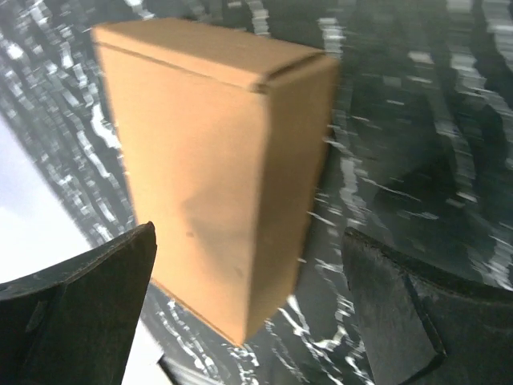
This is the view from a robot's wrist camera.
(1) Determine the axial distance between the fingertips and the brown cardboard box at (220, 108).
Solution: About 1.6 cm, forward only.
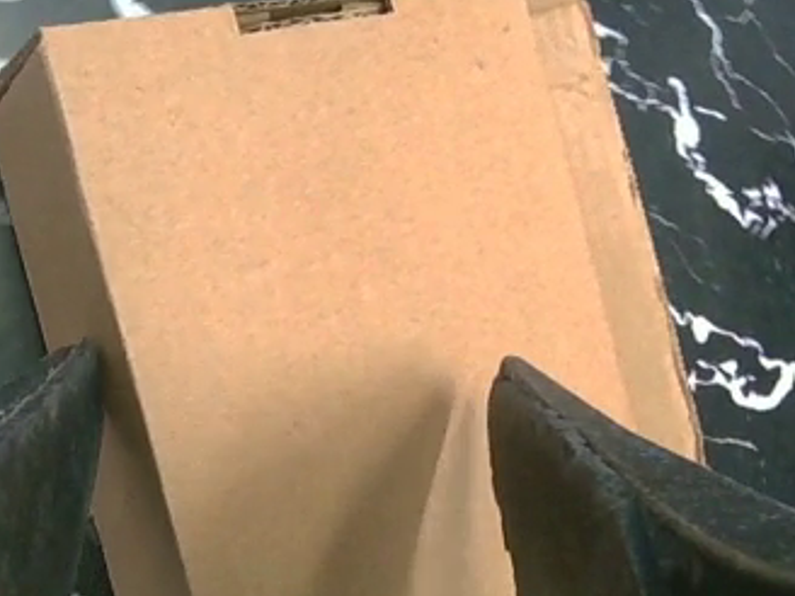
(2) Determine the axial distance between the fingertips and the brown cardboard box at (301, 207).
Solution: About 1.9 cm, forward only.
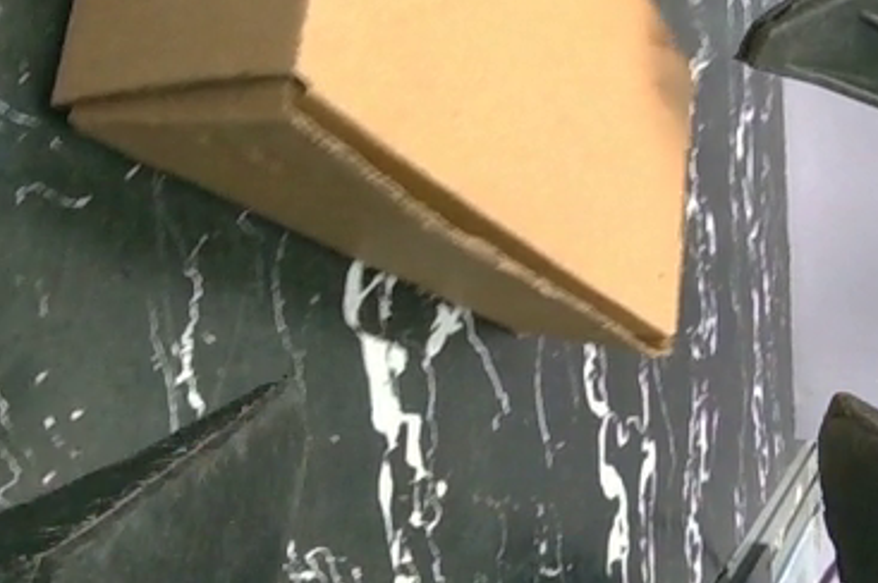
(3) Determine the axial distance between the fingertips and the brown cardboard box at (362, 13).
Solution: About 4.6 cm, forward only.
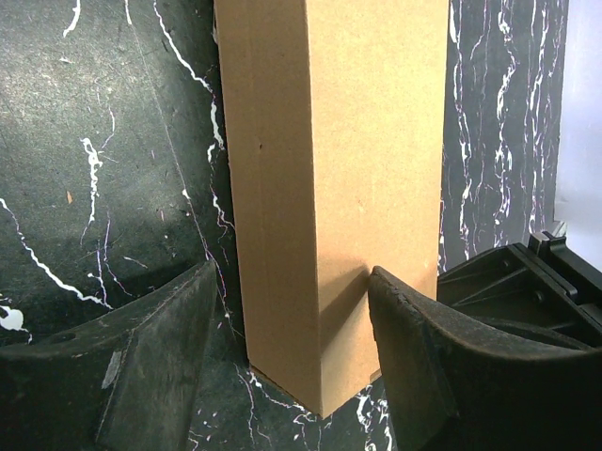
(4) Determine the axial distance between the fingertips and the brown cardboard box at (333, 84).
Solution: About 2.7 cm, forward only.
